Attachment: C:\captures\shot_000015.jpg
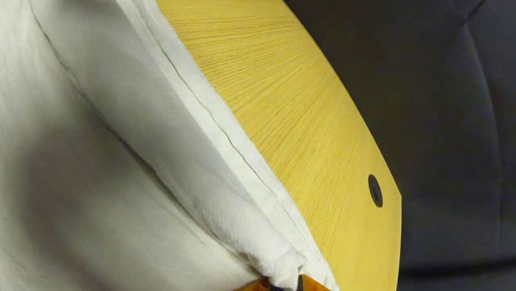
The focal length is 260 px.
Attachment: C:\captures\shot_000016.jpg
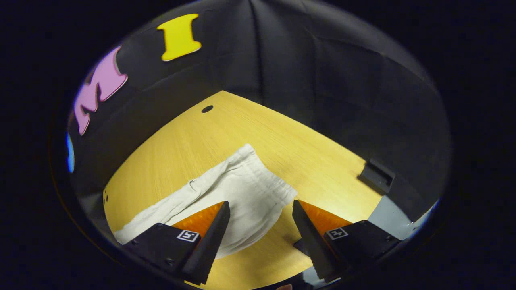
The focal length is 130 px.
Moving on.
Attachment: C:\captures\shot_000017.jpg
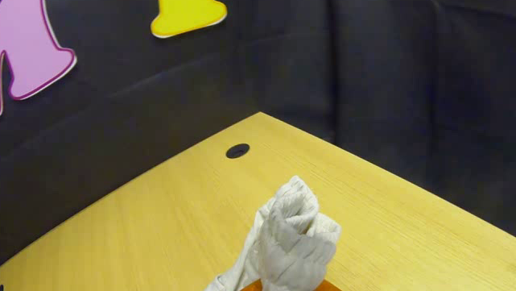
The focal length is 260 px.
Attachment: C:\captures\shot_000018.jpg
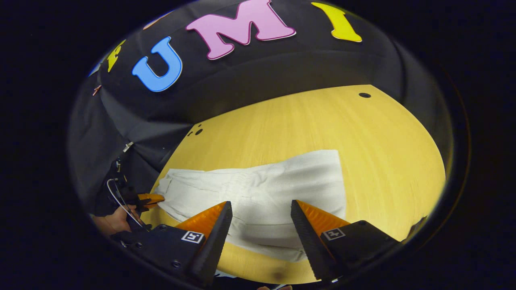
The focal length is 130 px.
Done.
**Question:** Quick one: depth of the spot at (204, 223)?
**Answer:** 9 centimeters

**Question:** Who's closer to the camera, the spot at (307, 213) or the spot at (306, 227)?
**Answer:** The spot at (306, 227)

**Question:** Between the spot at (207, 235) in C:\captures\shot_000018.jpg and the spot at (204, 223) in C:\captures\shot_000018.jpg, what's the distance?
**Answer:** 2 centimeters

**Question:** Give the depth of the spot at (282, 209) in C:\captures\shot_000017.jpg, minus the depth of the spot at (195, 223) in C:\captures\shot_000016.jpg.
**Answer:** 5 centimeters

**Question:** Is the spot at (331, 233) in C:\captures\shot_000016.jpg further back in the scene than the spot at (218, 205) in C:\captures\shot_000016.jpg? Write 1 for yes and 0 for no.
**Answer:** 0

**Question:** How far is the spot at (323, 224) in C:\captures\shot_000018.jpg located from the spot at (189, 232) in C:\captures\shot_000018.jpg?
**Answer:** 11 centimeters

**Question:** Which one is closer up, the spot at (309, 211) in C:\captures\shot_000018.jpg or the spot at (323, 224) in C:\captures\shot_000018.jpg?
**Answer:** The spot at (323, 224) in C:\captures\shot_000018.jpg

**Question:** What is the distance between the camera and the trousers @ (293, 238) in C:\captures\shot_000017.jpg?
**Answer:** 11 centimeters

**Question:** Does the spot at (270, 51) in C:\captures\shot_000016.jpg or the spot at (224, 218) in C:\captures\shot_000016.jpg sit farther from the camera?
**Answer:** The spot at (270, 51) in C:\captures\shot_000016.jpg

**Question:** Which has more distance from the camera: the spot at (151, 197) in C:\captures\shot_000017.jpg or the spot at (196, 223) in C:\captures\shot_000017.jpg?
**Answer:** The spot at (151, 197) in C:\captures\shot_000017.jpg

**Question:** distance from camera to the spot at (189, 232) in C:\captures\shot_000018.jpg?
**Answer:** 7 centimeters

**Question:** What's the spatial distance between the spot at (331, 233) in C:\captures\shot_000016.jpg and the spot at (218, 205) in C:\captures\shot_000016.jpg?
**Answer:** 11 centimeters

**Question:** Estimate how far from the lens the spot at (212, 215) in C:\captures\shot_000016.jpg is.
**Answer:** 10 centimeters

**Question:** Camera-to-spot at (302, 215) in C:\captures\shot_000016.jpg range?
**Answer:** 10 centimeters

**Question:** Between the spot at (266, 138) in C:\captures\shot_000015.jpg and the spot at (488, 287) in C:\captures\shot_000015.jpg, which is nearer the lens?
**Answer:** The spot at (266, 138) in C:\captures\shot_000015.jpg

